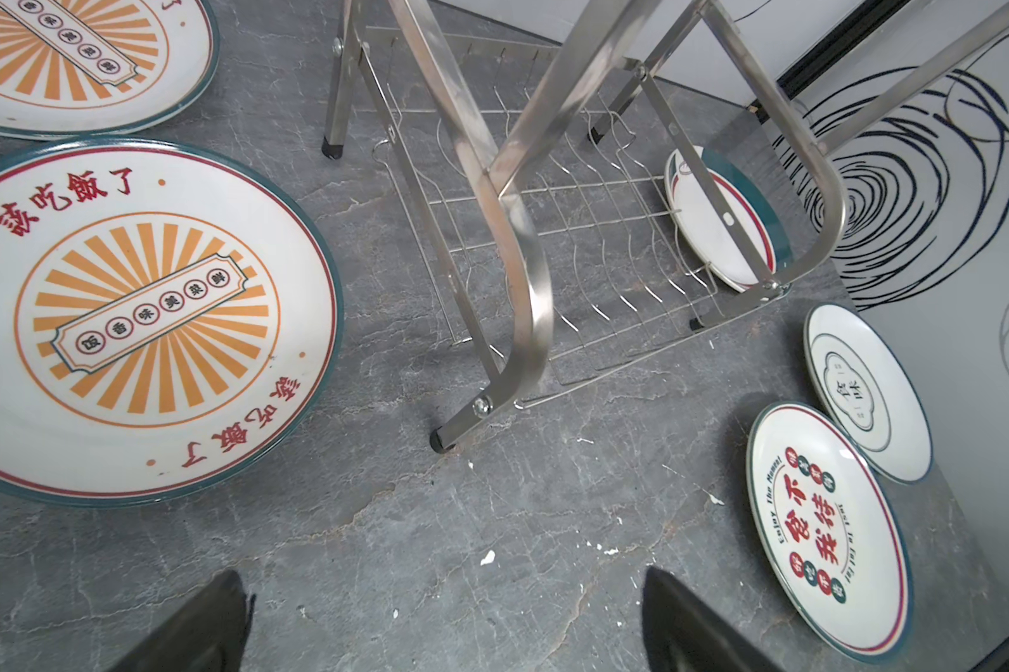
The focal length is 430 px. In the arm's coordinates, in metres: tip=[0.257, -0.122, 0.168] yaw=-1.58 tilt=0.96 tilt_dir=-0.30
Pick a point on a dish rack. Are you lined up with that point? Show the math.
Dish rack: at (527, 275)
Where the gripper would land if lowered vertically: (330, 573)
Offset right in the picture: about 0.042 m
Offset up in the picture: about 0.098 m
Picture right, in the arm's axes = (cos(yaw), sin(yaw)) = (cos(-1.58), sin(-1.58)) = (-0.009, -1.000)
Picture up, in the arm's axes = (-sin(yaw), cos(yaw)) = (1.000, -0.009)
Move = offset right * picture right + offset up * picture up = 0.042 * (-0.009, -1.000) + 0.098 * (1.000, -0.009) = (0.098, -0.043) m
Target = tip + move = (0.257, -0.122) + (0.098, -0.043) = (0.355, -0.165) m
Distance to move = sqrt(0.098^2 + (-0.043)^2) = 0.107 m
Lined up (within 0.02 m)? 0.107 >= 0.02, so no
